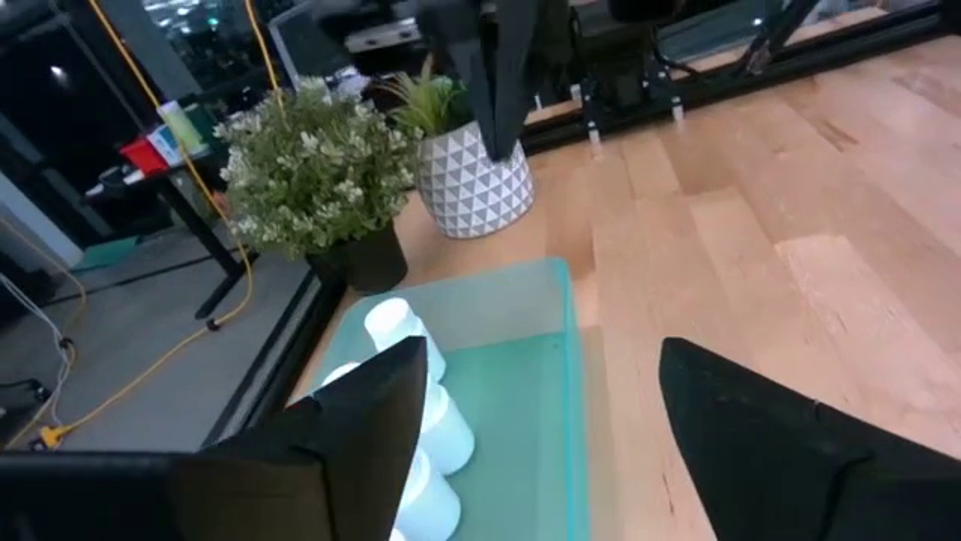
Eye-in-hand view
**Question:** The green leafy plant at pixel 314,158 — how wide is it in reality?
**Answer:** about 173 millimetres

